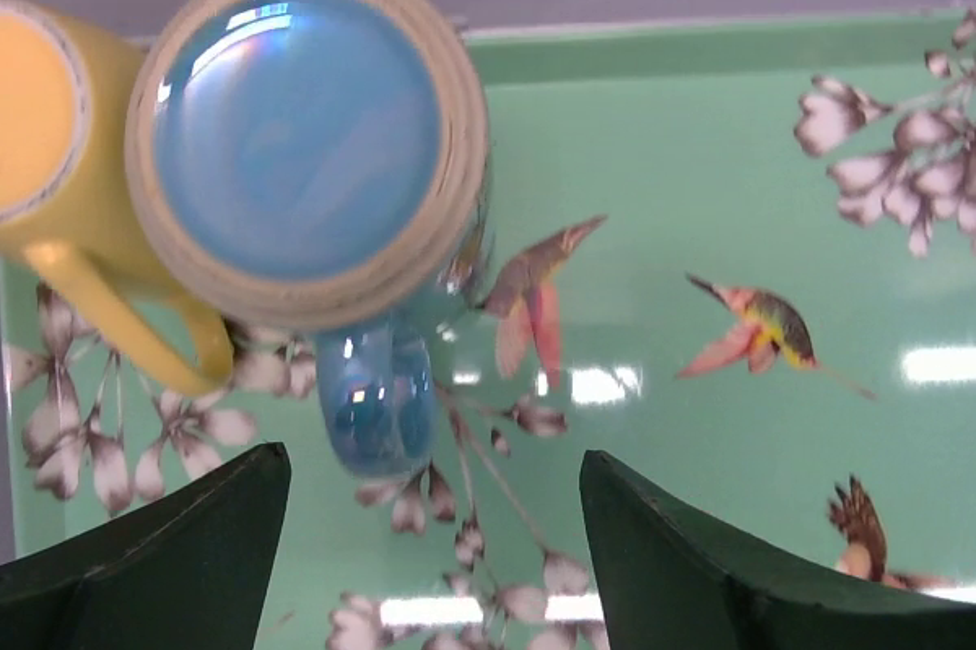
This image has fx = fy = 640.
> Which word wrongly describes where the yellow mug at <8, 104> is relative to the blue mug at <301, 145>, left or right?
right
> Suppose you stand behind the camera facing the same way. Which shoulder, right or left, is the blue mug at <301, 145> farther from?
right
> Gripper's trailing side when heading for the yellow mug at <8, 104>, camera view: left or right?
right
